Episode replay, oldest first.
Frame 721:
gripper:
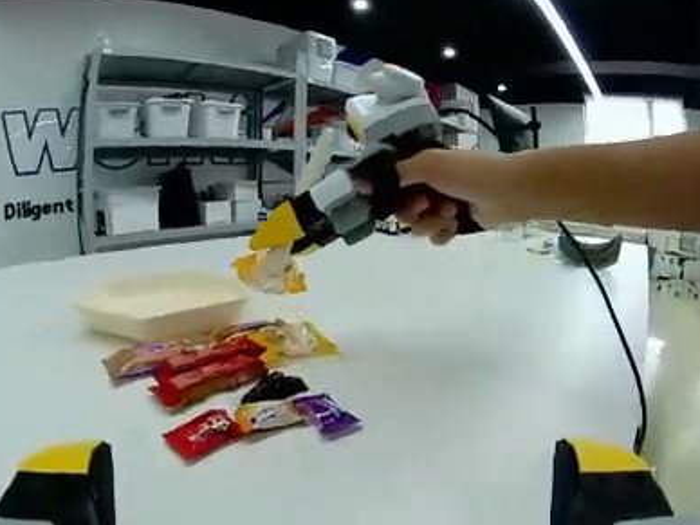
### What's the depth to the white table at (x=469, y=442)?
approx. 20.3 cm

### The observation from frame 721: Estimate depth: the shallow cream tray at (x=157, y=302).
approx. 45.4 cm

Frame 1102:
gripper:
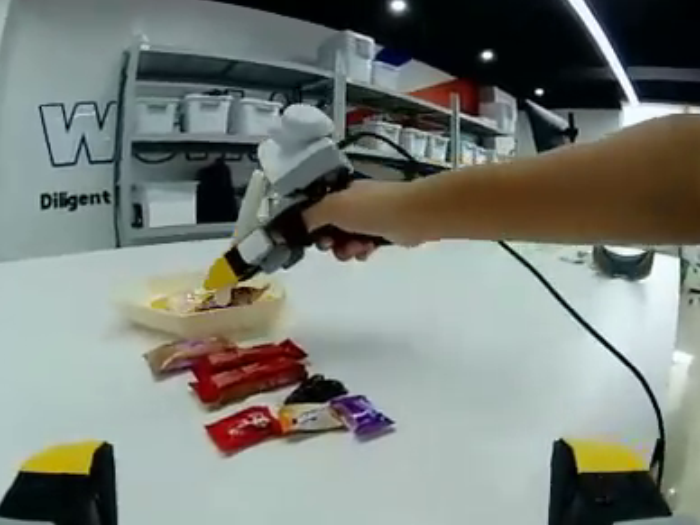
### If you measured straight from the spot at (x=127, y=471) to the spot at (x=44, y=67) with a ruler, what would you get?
approx. 293.1 cm

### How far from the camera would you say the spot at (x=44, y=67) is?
approx. 173.4 cm

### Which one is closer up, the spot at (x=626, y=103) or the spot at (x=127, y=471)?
the spot at (x=127, y=471)

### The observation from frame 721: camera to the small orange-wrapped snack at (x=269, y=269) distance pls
approx. 31.0 cm

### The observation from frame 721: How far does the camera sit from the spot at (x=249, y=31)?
approx. 290.6 cm

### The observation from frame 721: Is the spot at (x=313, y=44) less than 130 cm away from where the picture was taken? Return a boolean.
false

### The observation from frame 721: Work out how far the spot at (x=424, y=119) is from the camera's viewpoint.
approx. 29.0 cm

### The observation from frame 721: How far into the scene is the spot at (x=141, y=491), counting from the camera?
approx. 14.6 cm

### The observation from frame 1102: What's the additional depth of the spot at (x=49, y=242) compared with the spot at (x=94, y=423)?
approx. 180.8 cm

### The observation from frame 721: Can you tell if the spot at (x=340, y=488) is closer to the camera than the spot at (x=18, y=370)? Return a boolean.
true

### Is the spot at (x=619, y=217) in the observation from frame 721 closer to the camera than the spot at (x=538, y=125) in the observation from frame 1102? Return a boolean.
true

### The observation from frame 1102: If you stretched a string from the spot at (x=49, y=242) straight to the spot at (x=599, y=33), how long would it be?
approx. 476.6 cm

